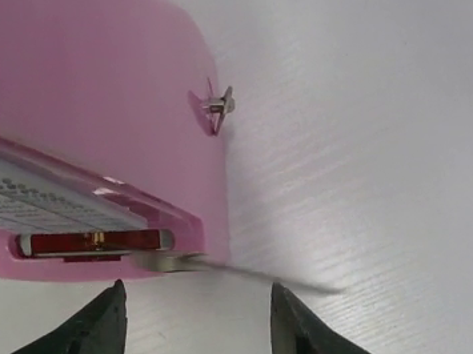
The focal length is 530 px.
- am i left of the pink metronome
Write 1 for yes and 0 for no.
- 0
